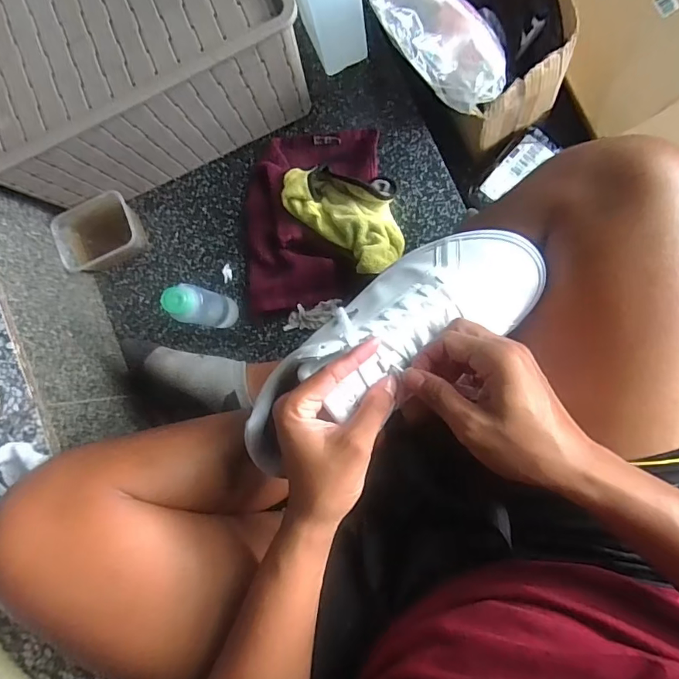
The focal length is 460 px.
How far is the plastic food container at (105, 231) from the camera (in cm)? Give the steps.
Endpoints: (58, 252), (138, 216)
True span ≈ 11.9 cm
Span in the image = √((138 - 58)² + (252 - 216)²) = 88 px
Distance = focal length × true span / span in the image = 460 × 11.9 / 88 = 62.2 cm
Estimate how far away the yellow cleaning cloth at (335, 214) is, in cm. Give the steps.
Endpoints: (290, 168), (396, 261)
True span ≈ 17.7 cm
Span in the image = √((396 - 290)² + (261 - 168)²) = 141 px
Distance = focal length × true span / span in the image = 460 × 17.7 / 141 = 57.7 cm
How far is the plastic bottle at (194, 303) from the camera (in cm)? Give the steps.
Endpoints: (160, 298), (238, 314)
True span ≈ 9.7 cm
Span in the image = √((238 - 160)² + (314 - 298)²) = 80 px
Distance = focal length × true span / span in the image = 460 × 9.7 / 80 = 55.8 cm
